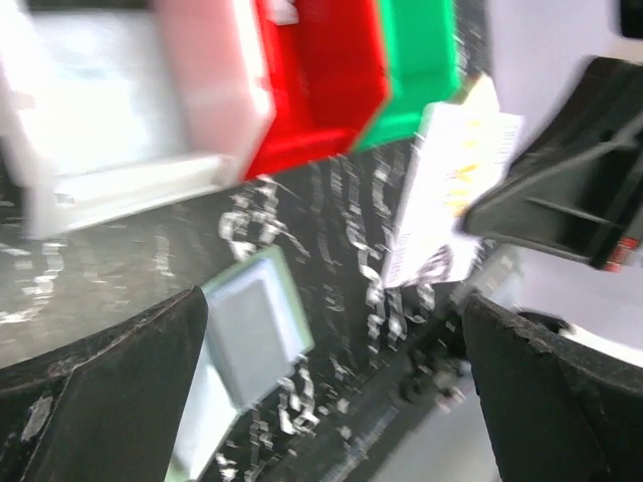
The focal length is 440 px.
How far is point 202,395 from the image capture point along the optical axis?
300 millimetres

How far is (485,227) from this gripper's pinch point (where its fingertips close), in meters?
0.10

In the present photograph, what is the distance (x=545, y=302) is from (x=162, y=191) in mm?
741

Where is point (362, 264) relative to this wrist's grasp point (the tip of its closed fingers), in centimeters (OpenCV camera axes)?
(3.9, 0.5, 29.8)

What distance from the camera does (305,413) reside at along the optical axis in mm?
398

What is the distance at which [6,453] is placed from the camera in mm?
62

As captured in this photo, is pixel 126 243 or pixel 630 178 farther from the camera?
pixel 126 243

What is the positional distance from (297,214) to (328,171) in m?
0.06

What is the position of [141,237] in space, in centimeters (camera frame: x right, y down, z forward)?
(-11.3, -0.2, 27.6)

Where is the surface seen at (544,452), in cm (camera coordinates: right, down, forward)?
(4.6, 4.4, 8.7)

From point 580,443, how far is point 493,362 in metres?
0.04

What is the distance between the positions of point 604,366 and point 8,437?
0.328 ft

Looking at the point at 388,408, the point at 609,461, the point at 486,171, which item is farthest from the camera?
the point at 388,408

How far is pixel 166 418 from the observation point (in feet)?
0.38

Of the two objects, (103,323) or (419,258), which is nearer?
(419,258)

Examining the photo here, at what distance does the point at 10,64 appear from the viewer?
0.16 meters

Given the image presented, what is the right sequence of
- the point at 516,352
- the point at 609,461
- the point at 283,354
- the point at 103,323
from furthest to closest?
the point at 283,354 > the point at 103,323 > the point at 516,352 > the point at 609,461

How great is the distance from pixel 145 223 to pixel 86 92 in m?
0.08

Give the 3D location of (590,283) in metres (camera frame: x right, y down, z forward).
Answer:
(0.457, 0.072, 0.715)

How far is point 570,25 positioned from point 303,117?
19.18 inches

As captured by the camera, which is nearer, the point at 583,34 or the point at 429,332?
the point at 429,332

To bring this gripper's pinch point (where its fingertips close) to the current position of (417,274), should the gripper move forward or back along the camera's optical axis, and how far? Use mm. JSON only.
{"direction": "forward", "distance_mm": 59}

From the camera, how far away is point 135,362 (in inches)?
3.90

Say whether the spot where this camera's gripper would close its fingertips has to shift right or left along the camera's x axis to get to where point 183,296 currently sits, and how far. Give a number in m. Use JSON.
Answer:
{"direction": "left", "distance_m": 0.046}

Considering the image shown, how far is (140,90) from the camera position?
0.27 m

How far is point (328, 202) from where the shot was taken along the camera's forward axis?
40.2 centimetres

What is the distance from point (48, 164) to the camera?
172mm
